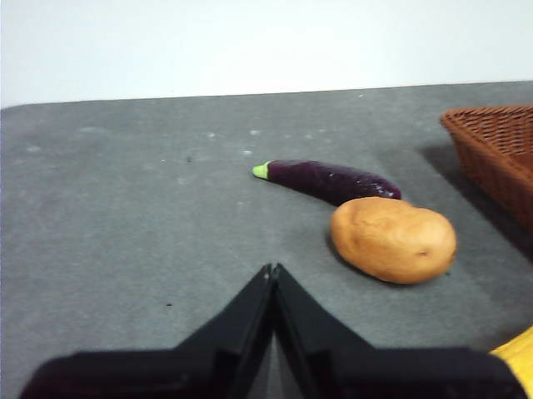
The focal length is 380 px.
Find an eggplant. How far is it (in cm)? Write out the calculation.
Location: (326, 179)
Edge pixels: (324, 200), (330, 163)
Span in the image = √((330 - 324)² + (200 - 163)²) = 37 px
Actual span ≈ 4.0 cm
Depth = focal length · actual span / span in the image = 380 · 4.0 / 37 = 41.1 cm
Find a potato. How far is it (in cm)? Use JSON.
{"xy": [393, 238], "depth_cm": 27.0}
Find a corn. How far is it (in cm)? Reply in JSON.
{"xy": [518, 357], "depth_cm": 20.0}
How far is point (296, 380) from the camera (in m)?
0.085
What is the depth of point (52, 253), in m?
0.331
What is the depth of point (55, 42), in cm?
64.8
